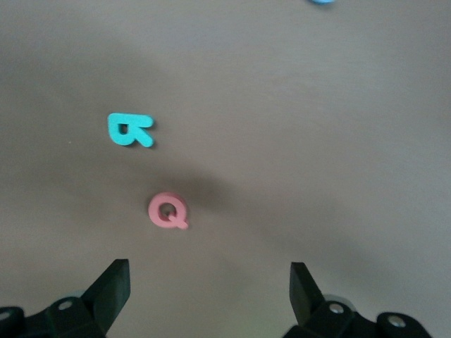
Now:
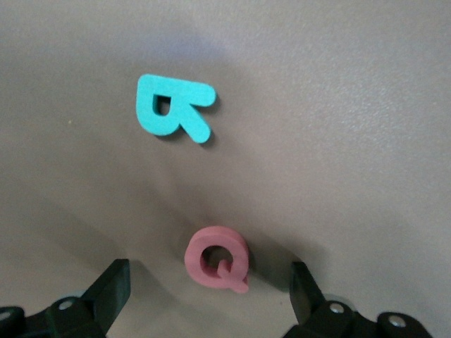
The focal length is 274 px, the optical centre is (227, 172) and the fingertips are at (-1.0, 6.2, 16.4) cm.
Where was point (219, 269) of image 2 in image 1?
[169, 217]
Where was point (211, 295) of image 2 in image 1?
[166, 231]
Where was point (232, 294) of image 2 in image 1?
[179, 229]
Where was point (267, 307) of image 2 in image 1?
[202, 235]
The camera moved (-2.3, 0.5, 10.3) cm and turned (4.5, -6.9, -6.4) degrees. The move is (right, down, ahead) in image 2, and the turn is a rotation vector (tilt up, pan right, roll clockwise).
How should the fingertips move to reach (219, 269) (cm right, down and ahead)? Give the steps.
Same point in image 1: (169, 217)
Lens distortion: small
Without the rotation = (169, 217) rotated by (-4.5, 6.9, 6.4) degrees = (196, 233)
Disparity in y = 233 − 269 = -36 px
Pixels from centre = 233 − 172 = 61 px
Depth = (focal length × move down − pixels from centre × move ahead) ÷ disparity = (274 × 0.5 − 61 × 10.3) ÷ (-36) = (137 − 628.3) ÷ (-36) = -491.3 ÷ (-36) = 13.6 cm
Right of the camera = (x − centre x) × depth ÷ focal length = (219 − 227) × 13.6 ÷ 274 = -0.4 cm
Down from the camera = (y − centre y) × depth ÷ focal length = (269 − 172) × 13.6 ÷ 274 = 4.8 cm
From the fingertips = (right, down, depth) − fingertips = (-0.4, 4.8, 13.6) − (-1.0, 6.2, 16.4) = (0.6, -1.4, -2.8) cm
If I closed now, would that point be between the fingertips? maybe
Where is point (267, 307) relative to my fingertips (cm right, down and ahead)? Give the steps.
Same point in image 1: (202, 235)
Lens distortion: small
Without the rotation = (202, 235) rotated by (-4.5, 6.9, 6.4) degrees = (227, 256)
Disparity in y = 256 − 307 = -51 px
Pixels from centre = 256 − 172 = 84 px
Depth = (focal length × move down − pixels from centre × move ahead) ÷ disparity = (274 × 0.5 − 84 × 10.3) ÷ (-51) = (137 − 865.2) ÷ (-51) = -728.2 ÷ (-51) = 14.3 cm
Right of the camera = (x − centre x) × depth ÷ focal length = (267 − 227) × 14.3 ÷ 274 = 2.1 cm
Down from the camera = (y − centre y) × depth ÷ focal length = (307 − 172) × 14.3 ÷ 274 = 7.0 cm
From the fingertips = (right, down, depth) − fingertips = (2.1, 7.0, 14.3) − (-1.0, 6.2, 16.4) = (3.1, 0.8, -2.1) cm
If I closed now, would that point be between the fingertips? maybe
